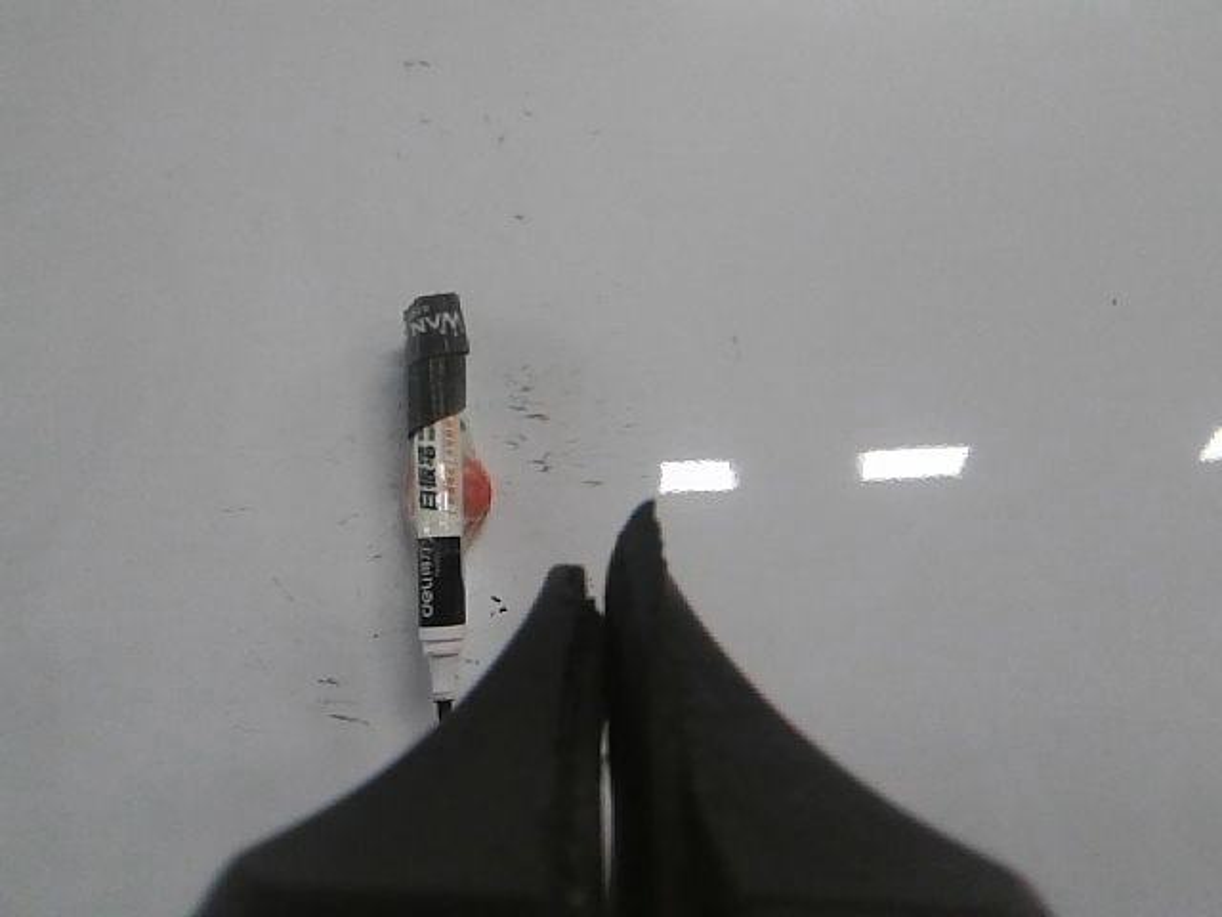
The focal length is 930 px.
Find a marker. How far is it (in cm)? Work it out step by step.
Location: (440, 348)
Opposite edges: (437, 295), (437, 703)
Apparent size = 703 - 295 = 408 px
Actual size: about 13.2 cm
Distance = focal length * actual size / apparent size = 930 * 13.2 / 408 = 30.1 cm
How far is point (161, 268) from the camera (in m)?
0.336
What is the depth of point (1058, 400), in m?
0.341
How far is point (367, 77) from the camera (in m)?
0.350
